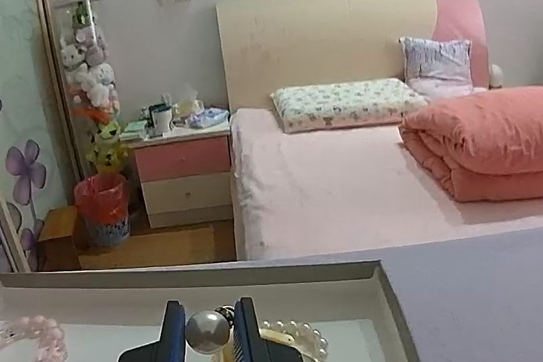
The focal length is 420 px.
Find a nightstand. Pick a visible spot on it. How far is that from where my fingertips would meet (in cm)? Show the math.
Where the fingertips would meet: pixel (213, 323), depth ≈ 12.9 cm
Nightstand: pixel (182, 166), depth ≈ 196.4 cm
Ahead = object depth - fingertip depth = 196.4 - 12.9 = 183.5 cm
Right of the fingertips ≈ -13.1 cm
Down from the fingertips ≈ -22.6 cm
Distance = sqrt(ahead^2 + right^2 + down^2) = sqrt(183.5^2 + (-13.1)^2 + (-22.6)^2) = 185.3 cm
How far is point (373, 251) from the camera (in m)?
0.364
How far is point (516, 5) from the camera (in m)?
1.816
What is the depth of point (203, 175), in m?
1.975
